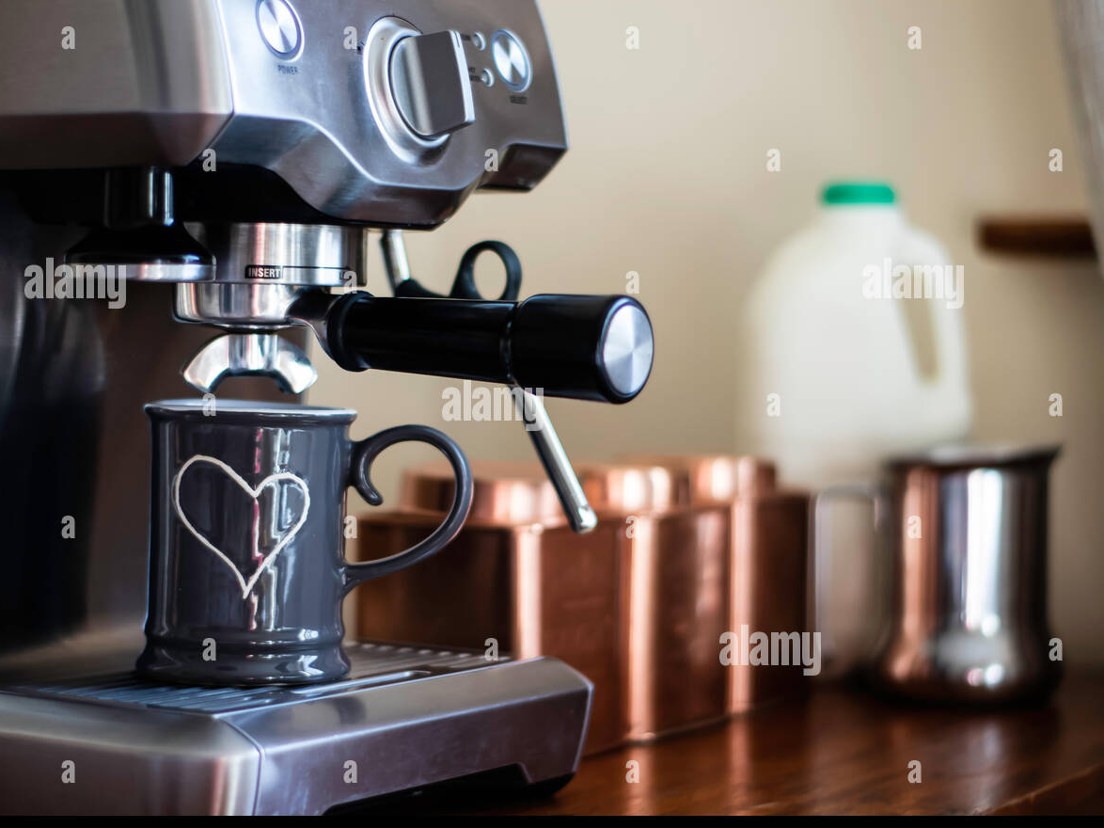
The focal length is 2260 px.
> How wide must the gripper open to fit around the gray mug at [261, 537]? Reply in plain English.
86 mm
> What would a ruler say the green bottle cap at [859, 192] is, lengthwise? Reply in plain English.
Around 39 mm long.
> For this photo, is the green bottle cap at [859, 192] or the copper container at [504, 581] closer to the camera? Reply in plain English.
The closer one is the copper container.
